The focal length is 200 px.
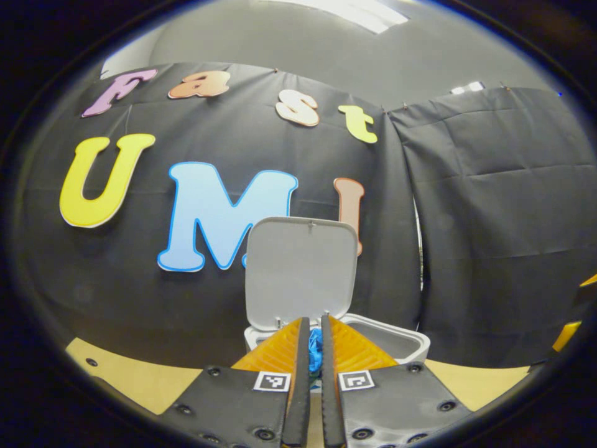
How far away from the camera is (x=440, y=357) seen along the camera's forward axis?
559 mm

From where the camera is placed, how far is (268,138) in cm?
64.0

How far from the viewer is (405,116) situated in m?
1.01

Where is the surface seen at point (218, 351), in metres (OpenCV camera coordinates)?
(-0.252, 0.435, 0.450)

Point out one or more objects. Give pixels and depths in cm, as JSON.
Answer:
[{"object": "blue crumpled paper", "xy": [314, 351], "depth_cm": 9.4}, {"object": "raised lid", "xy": [300, 270], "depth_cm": 30.8}]

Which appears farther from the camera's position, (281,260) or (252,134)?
(252,134)

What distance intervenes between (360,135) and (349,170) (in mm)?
282

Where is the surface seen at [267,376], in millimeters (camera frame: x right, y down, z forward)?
(-15, 74, 61)

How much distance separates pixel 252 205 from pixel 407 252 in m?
0.72

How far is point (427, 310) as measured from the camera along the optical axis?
2.359 feet

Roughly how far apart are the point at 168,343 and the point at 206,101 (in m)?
0.91

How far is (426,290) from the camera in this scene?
0.76 metres

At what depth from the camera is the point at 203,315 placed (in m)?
0.46

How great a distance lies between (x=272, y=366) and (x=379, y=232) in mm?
804

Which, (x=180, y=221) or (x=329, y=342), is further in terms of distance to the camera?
(x=180, y=221)

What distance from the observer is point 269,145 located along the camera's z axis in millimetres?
639

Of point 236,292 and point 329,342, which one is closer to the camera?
point 329,342

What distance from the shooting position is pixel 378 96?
1115 mm
